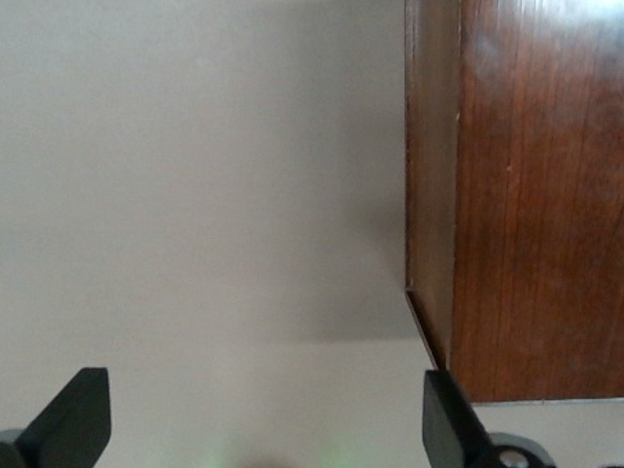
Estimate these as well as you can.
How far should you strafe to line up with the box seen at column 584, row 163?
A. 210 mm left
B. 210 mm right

B.

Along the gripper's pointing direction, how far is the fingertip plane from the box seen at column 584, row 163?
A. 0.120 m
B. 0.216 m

B.

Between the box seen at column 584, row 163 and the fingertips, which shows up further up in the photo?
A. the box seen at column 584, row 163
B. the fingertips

A.

